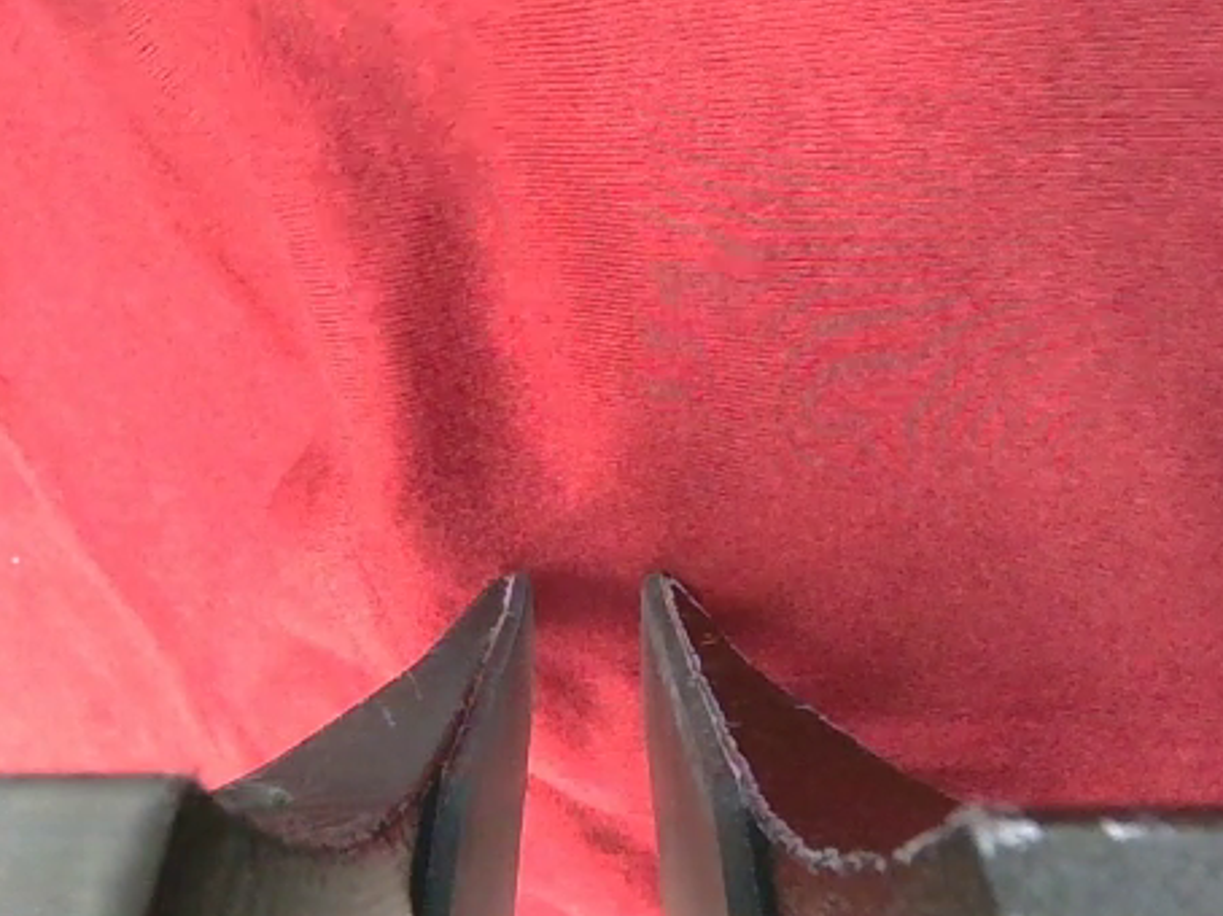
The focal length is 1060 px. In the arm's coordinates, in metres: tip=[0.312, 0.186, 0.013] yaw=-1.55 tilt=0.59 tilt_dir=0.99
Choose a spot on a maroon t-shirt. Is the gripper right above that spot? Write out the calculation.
Maroon t-shirt: pixel (844, 214)
Spot straight below the gripper: (600, 582)
Gap right in the picture ≈ 0.029 m
Gap up in the picture ≈ 0.059 m
Picture right, in the arm's axes = (cos(yaw), sin(yaw)) = (cos(-1.55), sin(-1.55)) = (0.021, -1.000)
Picture up, in the arm's axes = (-sin(yaw), cos(yaw)) = (1.000, 0.021)
Move = gap right · picture right + gap up · picture up = 0.029 · (0.021, -1.000) + 0.059 · (1.000, 0.021) = (0.060, -0.028) m
Target = tip + move = (0.312, 0.186) + (0.060, -0.028) = (0.372, 0.158) m
Length of the move = √(0.060² + (-0.028)²) = 0.066 m
Lined up (within 0.02 m)? 0.066 ≥ 0.02, so no
